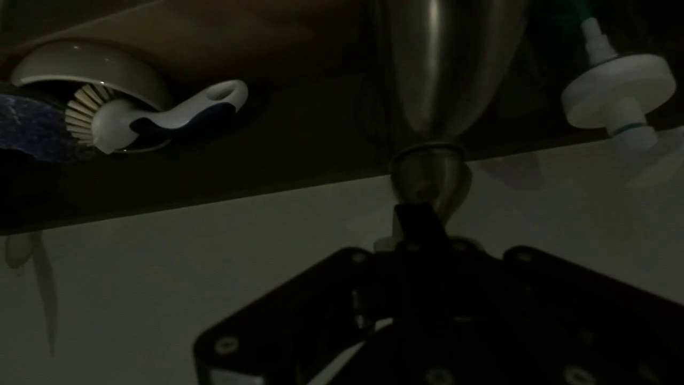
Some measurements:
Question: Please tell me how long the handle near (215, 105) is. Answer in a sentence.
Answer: My estimate is 108 mm.

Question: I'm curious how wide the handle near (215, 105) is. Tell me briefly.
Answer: Approximately 26 mm.

